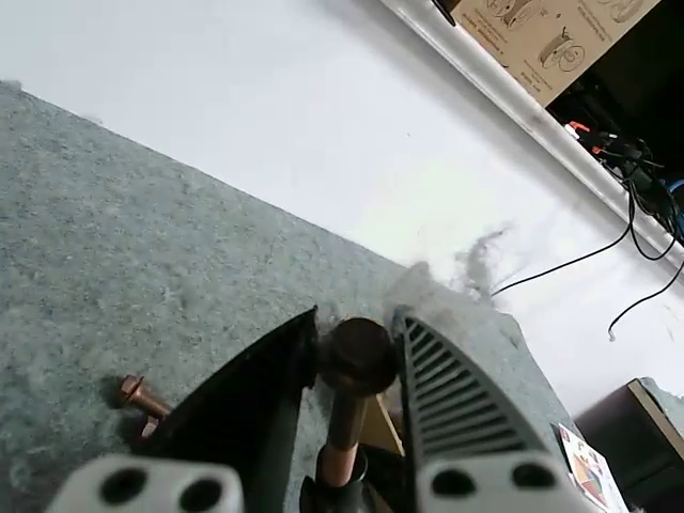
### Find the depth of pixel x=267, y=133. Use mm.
roughly 493 mm

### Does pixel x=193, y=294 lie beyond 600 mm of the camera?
no

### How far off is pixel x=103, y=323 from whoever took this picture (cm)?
roughly 29.5 cm

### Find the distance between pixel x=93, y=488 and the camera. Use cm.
roughly 7.0 cm

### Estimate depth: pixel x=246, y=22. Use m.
roughly 0.418 m

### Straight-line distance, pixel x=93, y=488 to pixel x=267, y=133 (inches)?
roughly 17.9 in

